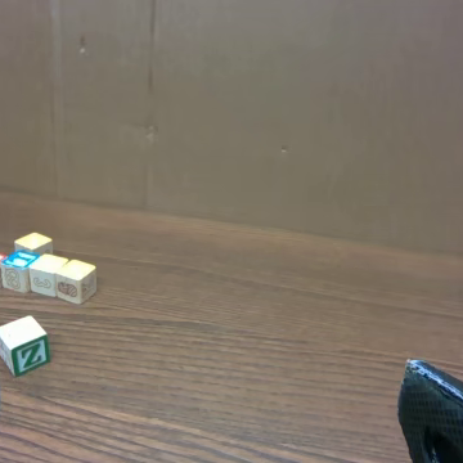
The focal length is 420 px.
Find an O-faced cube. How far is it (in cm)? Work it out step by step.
Location: (23, 345)
Endpoints: (14, 322), (31, 368)
Size in pixels = sqrt((31 - 14)**2 + (368 - 322)**2) = 49 px
Physical size ~ 3.9 cm
Distance from the camera = focal length * physical size / size in pixels = 420 * 3.9 / 49 = 33.4 cm
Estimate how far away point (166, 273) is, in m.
0.488
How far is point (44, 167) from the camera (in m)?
0.652
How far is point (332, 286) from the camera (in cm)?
49.5
